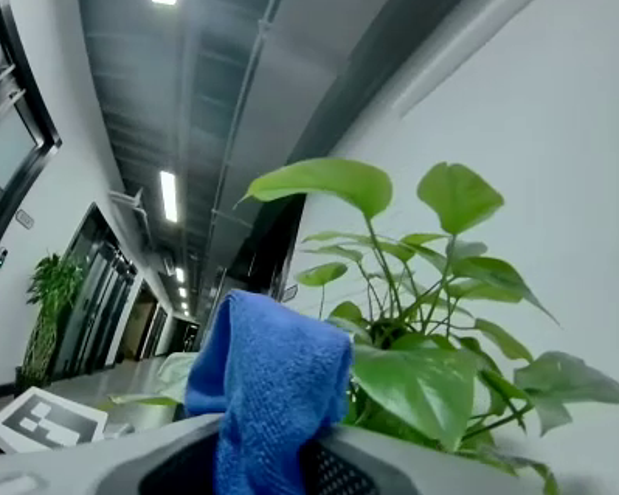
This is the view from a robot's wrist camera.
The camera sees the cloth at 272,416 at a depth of 62 mm.
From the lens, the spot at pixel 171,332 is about 3872 mm away.
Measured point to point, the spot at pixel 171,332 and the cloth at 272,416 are 4927 mm apart.
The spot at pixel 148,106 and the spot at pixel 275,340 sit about 3032 mm from each other.
